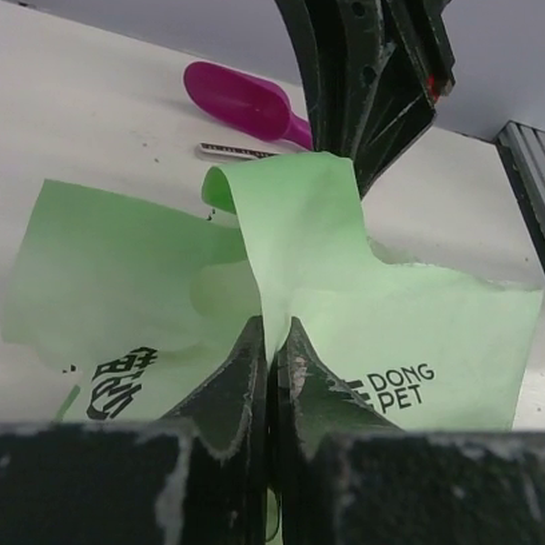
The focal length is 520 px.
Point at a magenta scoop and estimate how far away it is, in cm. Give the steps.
Location: (242, 100)
Endpoints: (239, 130), (261, 78)
Size in the image = √((261 - 239)² + (130 - 78)²) = 56 px
Physical size ≈ 6.0 cm
Depth = focal length · physical size / size in the image = 520 · 6.0 / 56 = 55.7 cm
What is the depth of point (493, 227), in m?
0.614
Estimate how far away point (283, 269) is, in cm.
15.2
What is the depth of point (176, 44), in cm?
69.8
